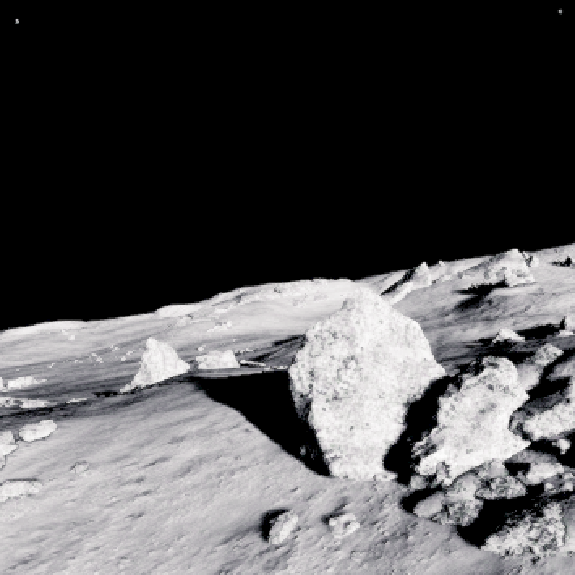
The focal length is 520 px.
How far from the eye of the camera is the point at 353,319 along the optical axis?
10878 mm

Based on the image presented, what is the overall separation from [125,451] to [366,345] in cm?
665

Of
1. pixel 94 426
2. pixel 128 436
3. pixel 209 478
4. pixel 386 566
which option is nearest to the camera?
pixel 386 566

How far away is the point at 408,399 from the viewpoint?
388 inches

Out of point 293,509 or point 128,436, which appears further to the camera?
point 128,436

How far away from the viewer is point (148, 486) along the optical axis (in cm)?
1072

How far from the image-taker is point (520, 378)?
33.0ft

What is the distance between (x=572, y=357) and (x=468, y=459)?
3660mm

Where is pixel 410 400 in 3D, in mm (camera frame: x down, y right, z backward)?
(2279, 2431, -9800)

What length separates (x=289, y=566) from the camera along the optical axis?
7225 millimetres

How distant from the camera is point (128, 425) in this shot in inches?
572

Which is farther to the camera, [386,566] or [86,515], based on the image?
[86,515]

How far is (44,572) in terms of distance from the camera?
8.61 meters

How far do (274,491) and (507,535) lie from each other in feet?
14.6

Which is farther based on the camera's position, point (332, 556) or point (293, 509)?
point (293, 509)

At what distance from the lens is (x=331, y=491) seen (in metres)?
8.80

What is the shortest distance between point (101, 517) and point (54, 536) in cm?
87

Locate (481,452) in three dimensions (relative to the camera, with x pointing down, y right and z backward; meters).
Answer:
(2.76, 3.22, -8.04)

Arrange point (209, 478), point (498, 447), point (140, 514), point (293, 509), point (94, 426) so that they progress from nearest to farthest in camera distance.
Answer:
point (498, 447) < point (293, 509) < point (140, 514) < point (209, 478) < point (94, 426)

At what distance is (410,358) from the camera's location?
10531mm

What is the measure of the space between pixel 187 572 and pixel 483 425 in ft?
17.7

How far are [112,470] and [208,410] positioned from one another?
3.13m

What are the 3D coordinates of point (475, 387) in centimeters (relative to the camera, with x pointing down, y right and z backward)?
(186, 341, -898)
